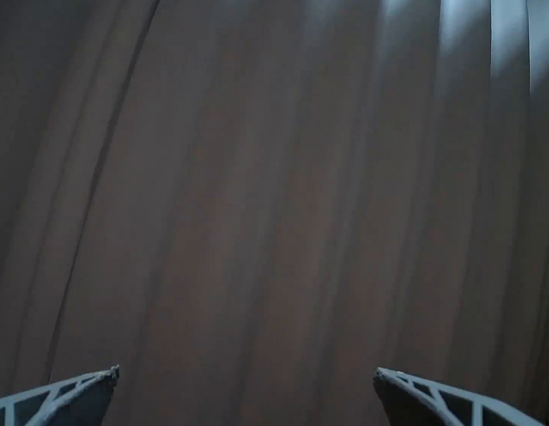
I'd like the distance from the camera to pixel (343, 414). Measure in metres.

0.900

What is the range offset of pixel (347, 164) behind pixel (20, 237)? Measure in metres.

0.274

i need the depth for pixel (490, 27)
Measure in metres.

1.290

